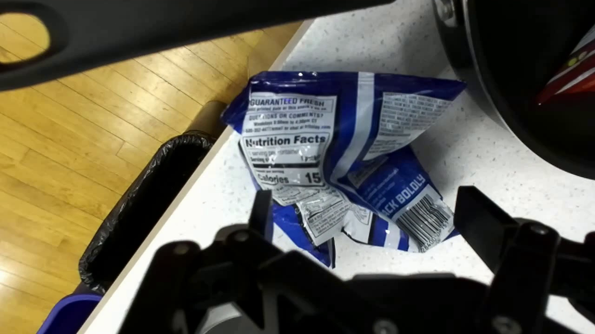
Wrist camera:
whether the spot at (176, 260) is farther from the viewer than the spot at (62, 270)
nope
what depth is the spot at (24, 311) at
1257 mm
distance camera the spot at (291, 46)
206 mm
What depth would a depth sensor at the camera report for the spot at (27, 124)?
1003 mm
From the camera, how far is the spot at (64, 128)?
1022 mm
